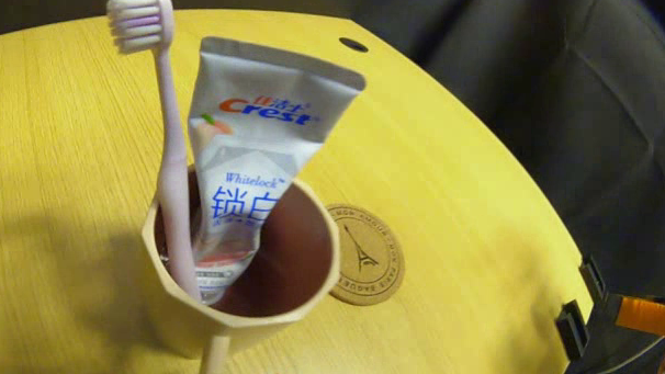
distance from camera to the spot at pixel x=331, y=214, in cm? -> 29.0 cm
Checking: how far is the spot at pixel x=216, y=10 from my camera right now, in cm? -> 49.0 cm
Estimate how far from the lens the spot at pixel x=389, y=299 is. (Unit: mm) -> 263 mm
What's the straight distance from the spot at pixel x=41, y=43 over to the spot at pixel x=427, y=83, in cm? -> 61.5 cm
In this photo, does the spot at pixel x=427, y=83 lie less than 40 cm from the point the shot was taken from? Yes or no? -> no
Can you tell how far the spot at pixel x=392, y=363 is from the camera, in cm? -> 22.7 cm
